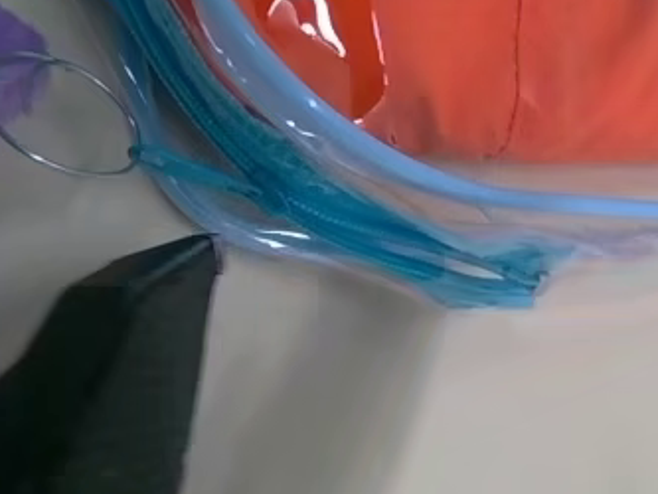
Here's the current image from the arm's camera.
is pixel column 327, row 14 further away than 9.2 in from cam
(yes/no) no
Given pixel column 60, row 317 and pixel column 601, row 85, return the one closer to the camera. Tell me briefly. Pixel column 60, row 317 is closer to the camera.
What's the depth to pixel column 299, row 327? Tell me briefly. Close to 5.8 in.
Camera-to-pixel column 240, row 212 range? Tell me briefly. Approximately 5.4 in.
Say whether pixel column 82, row 394 sits closer to the lens than pixel column 400, row 249 does. (yes/no) yes
